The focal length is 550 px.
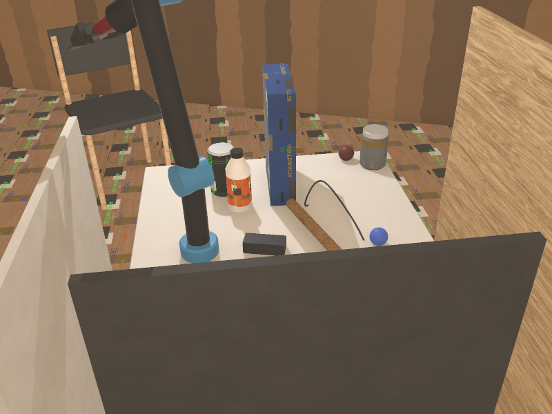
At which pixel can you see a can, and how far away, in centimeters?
(219, 167), 131.8 centimeters

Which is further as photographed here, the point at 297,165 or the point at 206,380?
the point at 297,165

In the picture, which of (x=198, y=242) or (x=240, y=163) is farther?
(x=240, y=163)

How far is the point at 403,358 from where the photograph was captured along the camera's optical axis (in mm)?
899

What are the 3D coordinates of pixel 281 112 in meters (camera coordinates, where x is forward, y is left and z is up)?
(1.201, -0.013, 0.205)

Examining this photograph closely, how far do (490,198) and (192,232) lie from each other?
759 millimetres

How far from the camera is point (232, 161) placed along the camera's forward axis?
49.42 inches

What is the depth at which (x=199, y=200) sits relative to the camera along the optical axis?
1.087 m

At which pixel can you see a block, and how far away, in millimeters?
[264,244], 1157 millimeters

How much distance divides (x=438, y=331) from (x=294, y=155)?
542 mm

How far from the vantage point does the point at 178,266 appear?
2.500ft

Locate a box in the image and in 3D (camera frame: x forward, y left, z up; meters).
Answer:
(279, 132), at (1.227, -0.008, 0.165)

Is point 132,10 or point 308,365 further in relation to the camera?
point 132,10

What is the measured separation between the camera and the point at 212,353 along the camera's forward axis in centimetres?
83.9

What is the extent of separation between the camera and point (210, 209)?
1324mm

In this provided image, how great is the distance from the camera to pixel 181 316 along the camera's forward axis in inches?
31.15

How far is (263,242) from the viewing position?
1.161 metres

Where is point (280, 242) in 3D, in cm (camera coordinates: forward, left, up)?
(116.0, -0.9, -7.5)

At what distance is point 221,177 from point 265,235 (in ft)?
0.750

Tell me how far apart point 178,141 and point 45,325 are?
0.432 m
